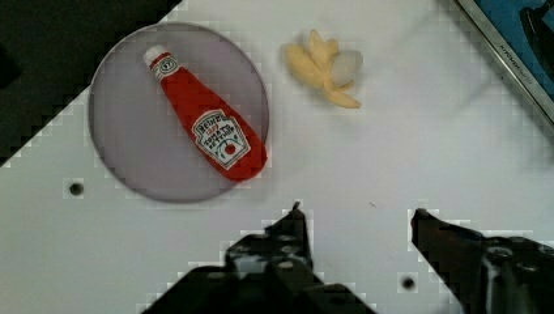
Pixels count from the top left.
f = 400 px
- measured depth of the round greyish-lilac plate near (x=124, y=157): 0.543 meters
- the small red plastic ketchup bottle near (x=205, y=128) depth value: 0.507 meters
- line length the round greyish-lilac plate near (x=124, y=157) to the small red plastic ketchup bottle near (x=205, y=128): 0.127 meters
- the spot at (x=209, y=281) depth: 0.101 meters
